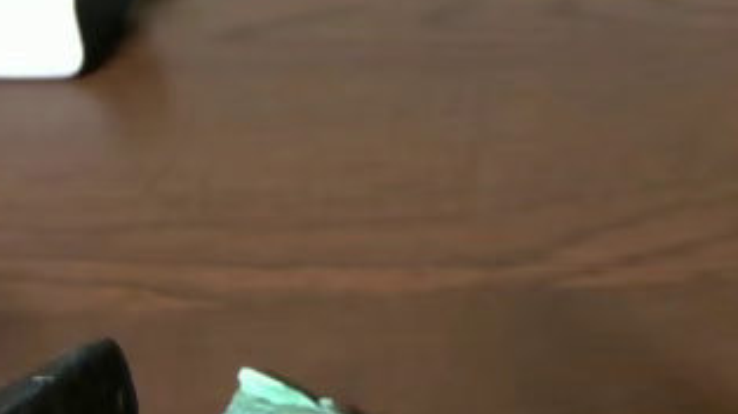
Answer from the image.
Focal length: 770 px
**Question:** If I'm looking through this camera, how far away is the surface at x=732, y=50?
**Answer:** Around 0.455 m.

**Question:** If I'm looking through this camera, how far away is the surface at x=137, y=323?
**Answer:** Around 0.342 m.

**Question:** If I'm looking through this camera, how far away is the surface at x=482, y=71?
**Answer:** Around 0.465 m.

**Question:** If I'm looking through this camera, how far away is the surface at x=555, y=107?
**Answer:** Around 0.427 m.

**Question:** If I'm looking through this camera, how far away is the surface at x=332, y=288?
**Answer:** Around 0.342 m.

